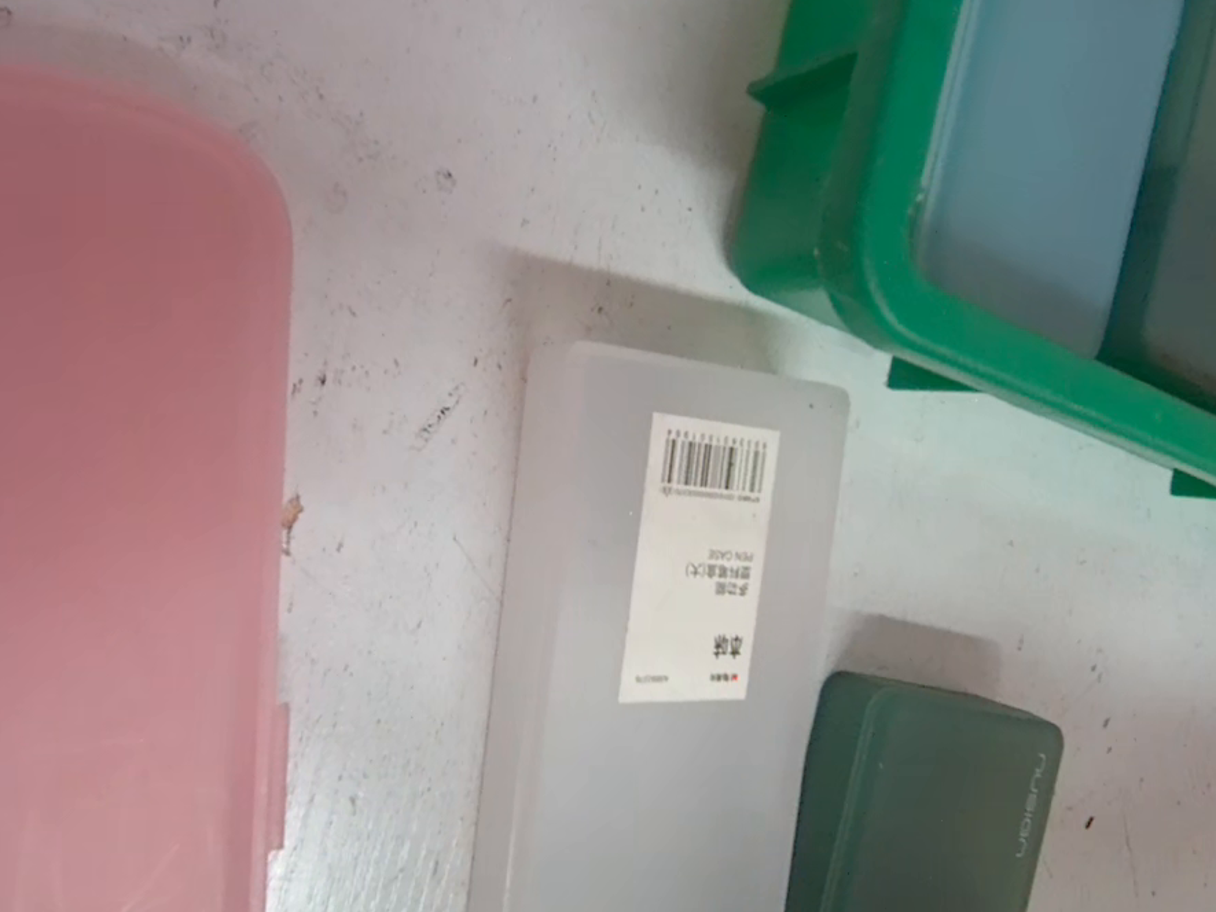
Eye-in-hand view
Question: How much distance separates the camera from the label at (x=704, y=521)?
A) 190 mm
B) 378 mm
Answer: A)

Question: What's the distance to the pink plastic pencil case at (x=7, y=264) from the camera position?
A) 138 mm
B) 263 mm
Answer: A)

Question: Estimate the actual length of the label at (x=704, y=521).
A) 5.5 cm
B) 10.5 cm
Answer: A)

